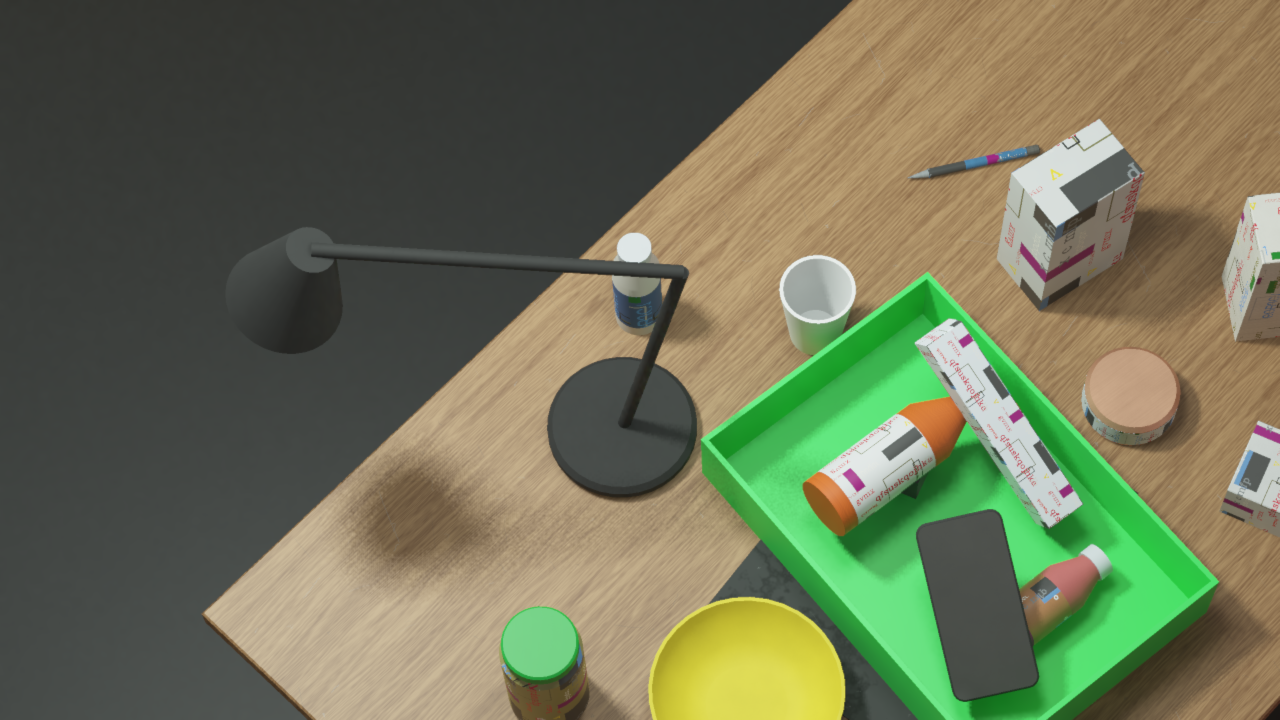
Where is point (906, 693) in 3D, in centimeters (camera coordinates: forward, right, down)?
(249.2, 22.8, 28.5)

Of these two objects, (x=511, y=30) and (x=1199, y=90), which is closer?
(x=1199, y=90)

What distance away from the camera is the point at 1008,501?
2.595 m

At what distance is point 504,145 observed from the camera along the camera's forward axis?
3678 mm

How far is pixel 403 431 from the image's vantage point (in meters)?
2.646

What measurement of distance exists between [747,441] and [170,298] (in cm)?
120.0

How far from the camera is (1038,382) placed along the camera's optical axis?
2646 millimetres

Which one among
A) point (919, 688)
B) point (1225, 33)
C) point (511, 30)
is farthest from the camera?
point (511, 30)

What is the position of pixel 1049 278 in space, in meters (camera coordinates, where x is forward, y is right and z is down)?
(2.620, 0.368, -0.073)

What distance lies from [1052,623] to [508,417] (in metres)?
0.524

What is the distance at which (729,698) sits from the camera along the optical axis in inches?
99.27

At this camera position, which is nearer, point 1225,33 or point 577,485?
point 577,485

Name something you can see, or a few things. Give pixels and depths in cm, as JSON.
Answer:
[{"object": "box", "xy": [999, 423], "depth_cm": 251.3}, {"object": "pen", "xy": [978, 162], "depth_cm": 273.4}]

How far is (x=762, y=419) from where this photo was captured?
2604 mm

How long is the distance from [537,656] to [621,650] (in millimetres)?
160

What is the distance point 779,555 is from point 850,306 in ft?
0.752

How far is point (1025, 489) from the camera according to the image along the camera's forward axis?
2.520m

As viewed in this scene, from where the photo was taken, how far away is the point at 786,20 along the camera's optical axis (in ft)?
12.277
